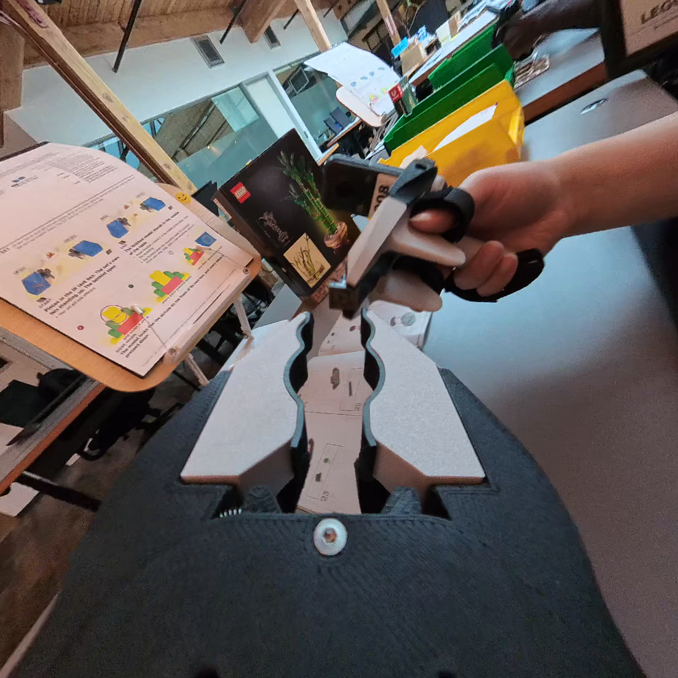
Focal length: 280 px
Guess how far the black lego box at <282, 220> is from the lens. Reply in plain English.
Looks like 20.5 inches.
Taking depth into account, what's the distance between the black lego box at <282, 220> and the printed sheet at <110, 256>? Reply in plain English.
Roughly 10.8 inches.
Which has the larger distance to the camera, the grey table at <550, 367> or the yellow bin at <469, 135>? Reply in plain English.
I think the yellow bin.
Find the depth of the open instruction booklet at <332, 403>. Reply in plain English.
13.7 inches or so.
